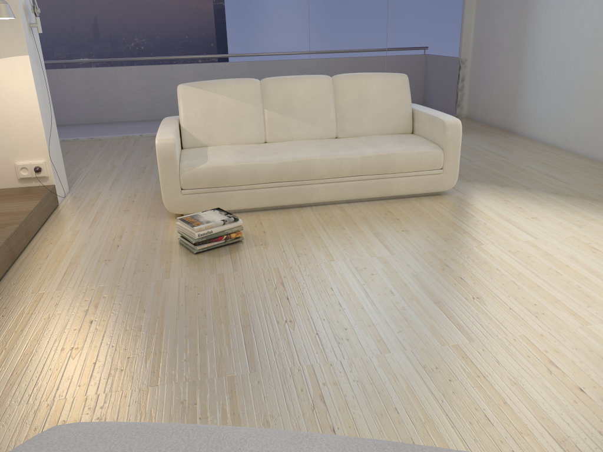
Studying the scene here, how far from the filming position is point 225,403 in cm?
182

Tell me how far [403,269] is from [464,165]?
2310mm

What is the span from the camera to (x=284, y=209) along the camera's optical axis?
147 inches

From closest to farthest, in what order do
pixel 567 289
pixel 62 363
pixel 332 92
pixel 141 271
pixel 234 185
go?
pixel 62 363 < pixel 567 289 < pixel 141 271 < pixel 234 185 < pixel 332 92

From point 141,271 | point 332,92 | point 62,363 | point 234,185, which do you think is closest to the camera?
point 62,363

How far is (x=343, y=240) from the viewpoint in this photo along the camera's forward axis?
3.17 m

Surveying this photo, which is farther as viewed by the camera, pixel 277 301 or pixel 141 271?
pixel 141 271

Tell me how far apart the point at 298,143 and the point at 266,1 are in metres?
2.99

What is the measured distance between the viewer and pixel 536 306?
7.81ft

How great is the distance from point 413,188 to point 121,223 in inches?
82.2

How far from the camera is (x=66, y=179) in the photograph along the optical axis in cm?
425

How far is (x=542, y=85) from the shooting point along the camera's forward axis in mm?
5453

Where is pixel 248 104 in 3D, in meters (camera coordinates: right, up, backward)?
(-0.41, 0.94, -4.02)

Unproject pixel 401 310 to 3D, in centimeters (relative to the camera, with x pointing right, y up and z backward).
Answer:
(45, -39, -238)

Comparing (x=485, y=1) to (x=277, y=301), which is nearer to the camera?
(x=277, y=301)

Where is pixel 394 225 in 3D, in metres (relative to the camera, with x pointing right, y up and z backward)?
(0.60, 0.00, -3.38)

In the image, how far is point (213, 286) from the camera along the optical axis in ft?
8.69

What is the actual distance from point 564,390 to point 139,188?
3.49m

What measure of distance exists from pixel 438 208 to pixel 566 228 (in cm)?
81

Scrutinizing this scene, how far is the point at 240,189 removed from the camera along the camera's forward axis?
143 inches

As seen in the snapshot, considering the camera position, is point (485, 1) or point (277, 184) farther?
point (485, 1)

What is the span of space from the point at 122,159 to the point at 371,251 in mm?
3338

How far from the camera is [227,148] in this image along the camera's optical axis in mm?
3902
